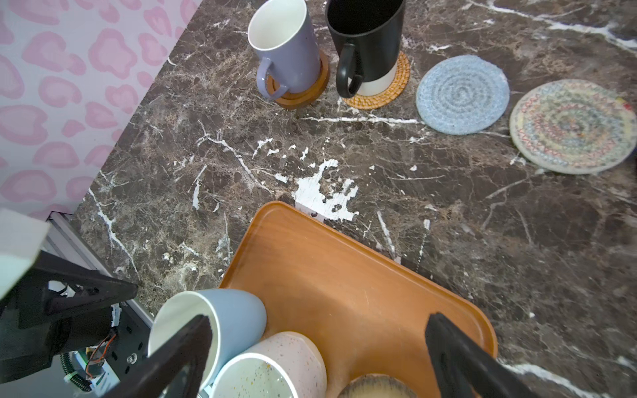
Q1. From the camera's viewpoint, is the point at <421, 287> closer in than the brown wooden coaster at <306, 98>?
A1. Yes

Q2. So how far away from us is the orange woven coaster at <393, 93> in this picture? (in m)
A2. Approximately 0.319 m.

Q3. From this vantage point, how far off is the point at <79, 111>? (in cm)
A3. Looks like 48.0 cm.

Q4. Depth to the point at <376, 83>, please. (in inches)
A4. Roughly 11.9 in from the viewpoint.

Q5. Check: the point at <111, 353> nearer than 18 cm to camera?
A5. No

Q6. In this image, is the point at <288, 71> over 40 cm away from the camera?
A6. No

